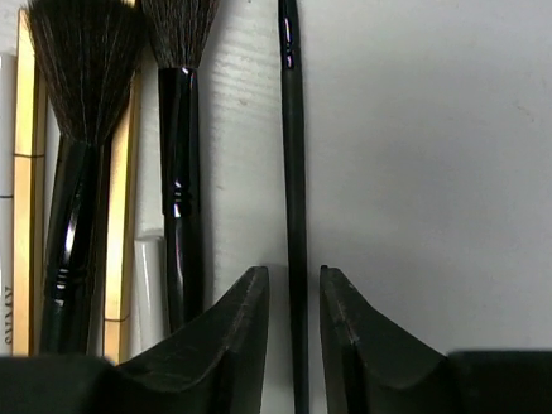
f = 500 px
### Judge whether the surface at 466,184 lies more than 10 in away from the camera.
No

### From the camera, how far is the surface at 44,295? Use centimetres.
Roughly 14.6 cm

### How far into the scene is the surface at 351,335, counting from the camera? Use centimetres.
Roughly 9.0 cm

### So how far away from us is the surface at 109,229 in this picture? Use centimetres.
Roughly 14.3 cm

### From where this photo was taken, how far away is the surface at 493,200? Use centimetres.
Roughly 14.3 cm

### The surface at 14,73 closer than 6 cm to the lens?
No

